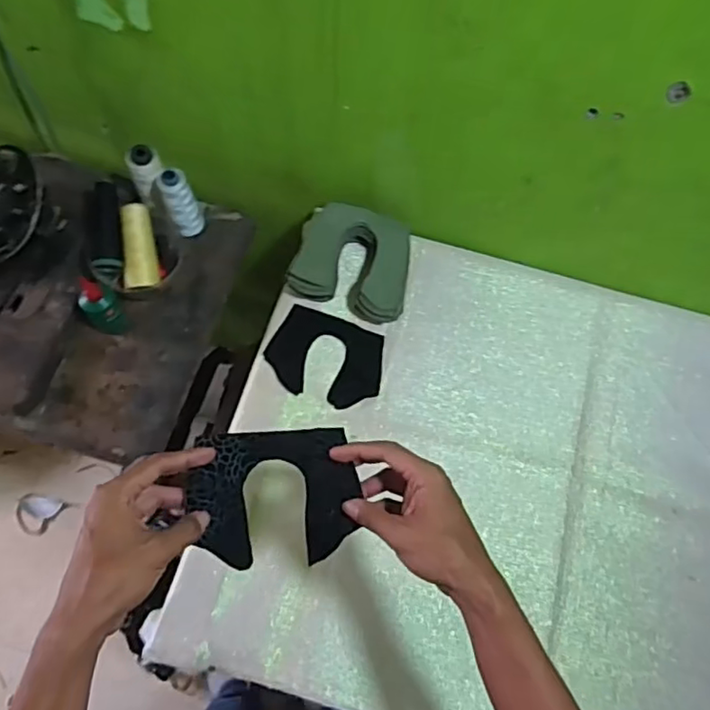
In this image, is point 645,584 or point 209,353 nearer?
point 645,584

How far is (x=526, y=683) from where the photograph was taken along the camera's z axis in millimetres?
431

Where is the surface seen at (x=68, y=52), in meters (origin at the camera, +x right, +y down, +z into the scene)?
(-0.355, -0.374, 0.769)

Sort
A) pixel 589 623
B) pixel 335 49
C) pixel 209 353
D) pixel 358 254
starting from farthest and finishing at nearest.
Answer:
1. pixel 209 353
2. pixel 358 254
3. pixel 589 623
4. pixel 335 49

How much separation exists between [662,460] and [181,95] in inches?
29.99

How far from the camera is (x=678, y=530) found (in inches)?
30.02

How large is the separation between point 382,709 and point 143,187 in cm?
70.5

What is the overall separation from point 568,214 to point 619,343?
0.202 meters

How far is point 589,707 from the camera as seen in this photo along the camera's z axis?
69.0cm

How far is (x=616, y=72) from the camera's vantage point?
56.9 cm

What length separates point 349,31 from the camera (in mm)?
611

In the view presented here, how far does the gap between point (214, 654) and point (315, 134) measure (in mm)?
622

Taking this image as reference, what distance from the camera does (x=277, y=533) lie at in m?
0.738

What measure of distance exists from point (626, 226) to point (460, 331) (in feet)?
0.800

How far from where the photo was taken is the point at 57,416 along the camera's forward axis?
795mm

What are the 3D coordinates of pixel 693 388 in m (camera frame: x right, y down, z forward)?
(0.449, 0.045, 0.824)

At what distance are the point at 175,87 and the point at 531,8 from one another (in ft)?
1.434

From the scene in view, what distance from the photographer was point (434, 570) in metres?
0.455

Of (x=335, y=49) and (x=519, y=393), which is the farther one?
(x=519, y=393)

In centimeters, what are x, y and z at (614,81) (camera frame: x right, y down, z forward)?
(24.2, -25.5, 57.8)

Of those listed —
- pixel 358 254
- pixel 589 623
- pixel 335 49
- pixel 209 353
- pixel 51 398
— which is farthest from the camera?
pixel 209 353

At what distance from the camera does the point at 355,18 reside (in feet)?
1.947

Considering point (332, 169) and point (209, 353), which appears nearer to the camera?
point (332, 169)
